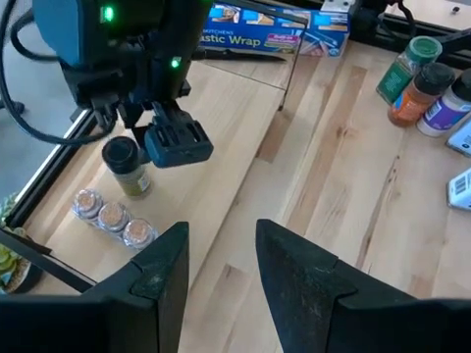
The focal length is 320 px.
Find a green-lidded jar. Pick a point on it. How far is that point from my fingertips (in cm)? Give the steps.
Where the fingertips would meet: at (220, 234), depth ≈ 11.0 cm
Green-lidded jar: at (423, 50), depth ≈ 46.9 cm
Forward = object depth - fingertip depth = 46.9 - 11.0 = 35.9 cm
Right of the fingertips ≈ 33.6 cm
Down from the fingertips ≈ -21.1 cm
Straight-line distance = sqrt(forward^2 + right^2 + down^2) = sqrt(35.9^2 + 33.6^2 + (-21.1)^2) = 53.5 cm
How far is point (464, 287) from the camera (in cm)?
42.5
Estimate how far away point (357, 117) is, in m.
0.553
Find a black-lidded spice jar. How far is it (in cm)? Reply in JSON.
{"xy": [121, 150], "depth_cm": 38.0}
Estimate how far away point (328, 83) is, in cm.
58.9
